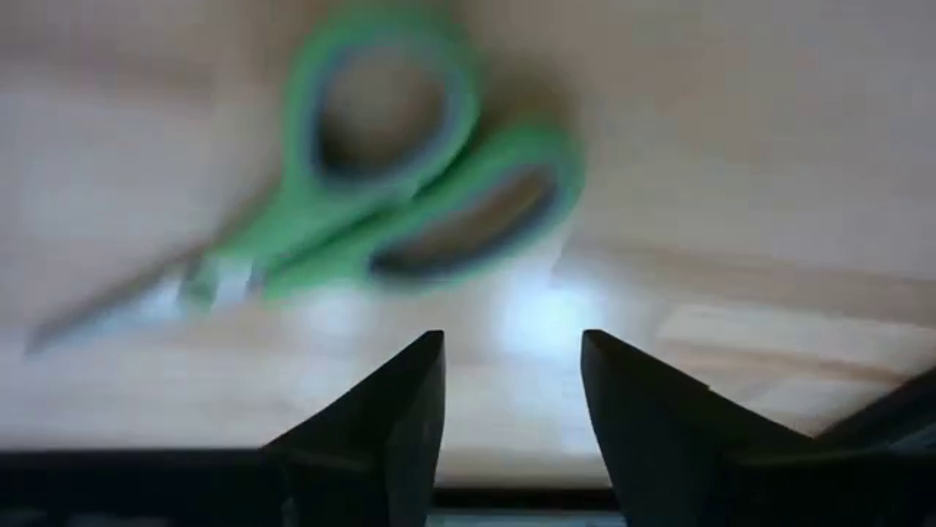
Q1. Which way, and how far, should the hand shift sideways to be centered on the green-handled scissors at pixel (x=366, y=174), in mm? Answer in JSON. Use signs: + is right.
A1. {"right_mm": -38}

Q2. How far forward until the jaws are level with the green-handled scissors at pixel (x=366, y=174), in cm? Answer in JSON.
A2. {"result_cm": 2.7}

